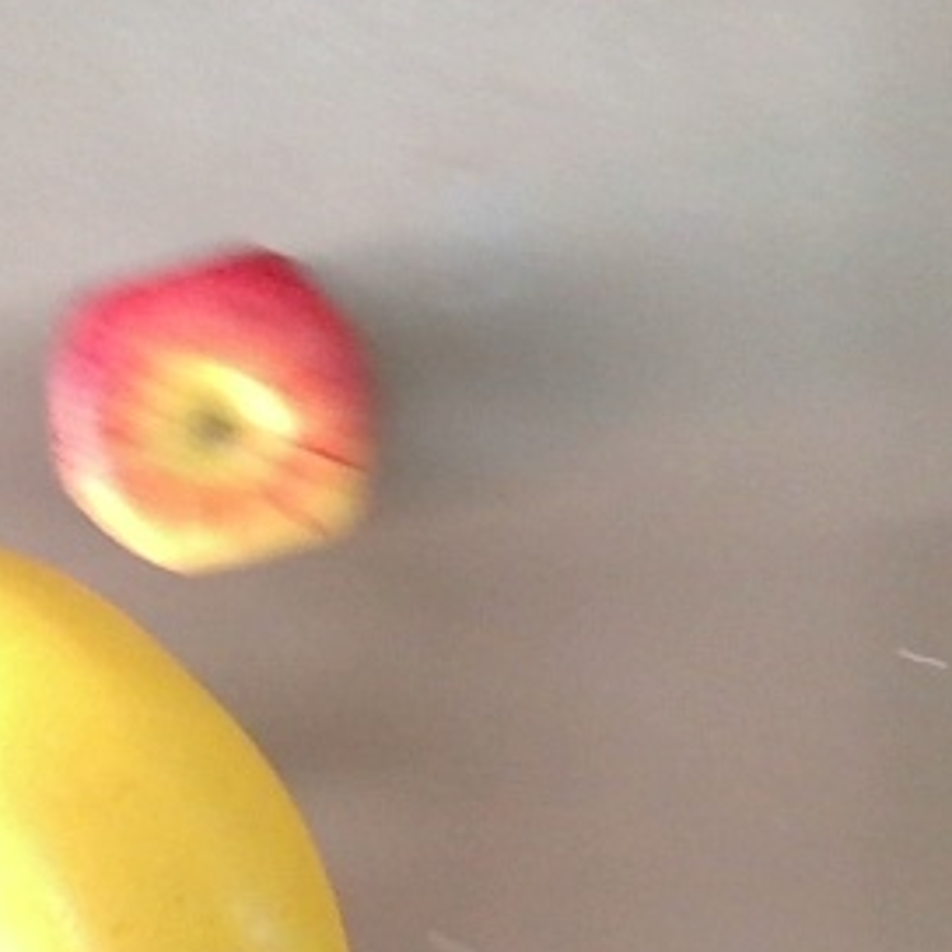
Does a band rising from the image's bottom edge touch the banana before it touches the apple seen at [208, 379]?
yes
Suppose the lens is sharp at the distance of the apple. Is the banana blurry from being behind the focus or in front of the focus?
in front of the focus
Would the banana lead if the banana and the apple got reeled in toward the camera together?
yes
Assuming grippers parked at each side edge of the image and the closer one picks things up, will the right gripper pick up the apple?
no
